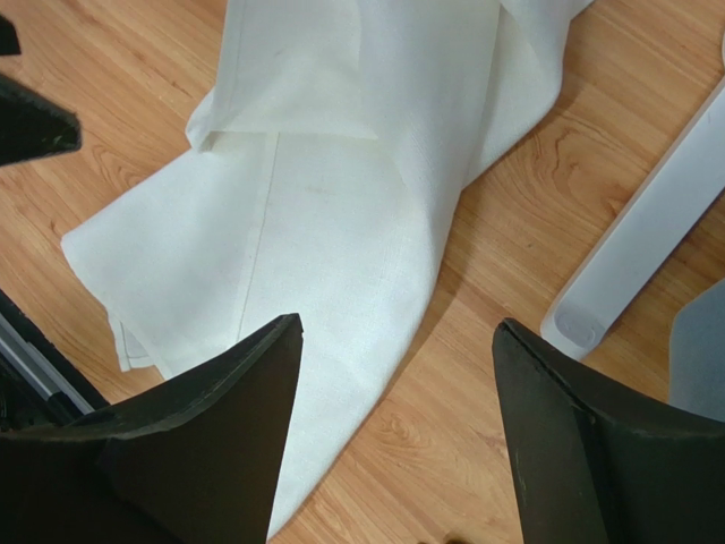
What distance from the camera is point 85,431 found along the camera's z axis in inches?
2.63

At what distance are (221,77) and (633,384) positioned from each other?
311 millimetres

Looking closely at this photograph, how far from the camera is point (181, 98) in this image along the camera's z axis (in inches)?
14.27

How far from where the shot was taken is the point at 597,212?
26.2 centimetres

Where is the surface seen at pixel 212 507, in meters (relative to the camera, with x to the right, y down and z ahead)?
(-0.025, 0.040, 0.084)

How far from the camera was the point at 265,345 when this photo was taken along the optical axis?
0.119m

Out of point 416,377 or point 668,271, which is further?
point 416,377

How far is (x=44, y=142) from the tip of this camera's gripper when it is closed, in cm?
12.4

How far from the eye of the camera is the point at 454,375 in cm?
30.3

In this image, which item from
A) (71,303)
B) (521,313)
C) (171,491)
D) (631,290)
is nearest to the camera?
(171,491)

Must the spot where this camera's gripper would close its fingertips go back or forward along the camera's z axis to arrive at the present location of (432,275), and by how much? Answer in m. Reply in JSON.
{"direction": "forward", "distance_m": 0.147}

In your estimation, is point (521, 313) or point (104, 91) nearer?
point (521, 313)

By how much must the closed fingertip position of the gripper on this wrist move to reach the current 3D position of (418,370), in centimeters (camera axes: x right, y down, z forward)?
(2.7, 4.6, 16.3)

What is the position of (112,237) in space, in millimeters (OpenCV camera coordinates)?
(-197, -28, 400)

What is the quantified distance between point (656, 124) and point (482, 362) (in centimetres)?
16.5

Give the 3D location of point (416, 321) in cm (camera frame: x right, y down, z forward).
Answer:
(3.5, 3.1, 30.6)

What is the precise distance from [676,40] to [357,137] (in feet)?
0.605

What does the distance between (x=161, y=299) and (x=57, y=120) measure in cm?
24.7

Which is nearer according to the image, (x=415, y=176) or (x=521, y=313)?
(x=415, y=176)

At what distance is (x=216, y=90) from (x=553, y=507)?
312mm

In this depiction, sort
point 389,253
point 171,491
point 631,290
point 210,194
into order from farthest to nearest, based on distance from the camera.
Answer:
point 210,194 > point 389,253 > point 631,290 > point 171,491

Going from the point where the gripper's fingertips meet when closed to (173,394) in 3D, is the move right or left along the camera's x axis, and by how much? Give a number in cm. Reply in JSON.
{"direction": "left", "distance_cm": 4.3}

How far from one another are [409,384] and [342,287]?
77 mm

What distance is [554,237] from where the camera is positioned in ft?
0.893

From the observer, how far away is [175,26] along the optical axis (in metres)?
0.358

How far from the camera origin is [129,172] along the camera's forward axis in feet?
1.275

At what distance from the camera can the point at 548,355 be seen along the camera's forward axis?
0.347 ft
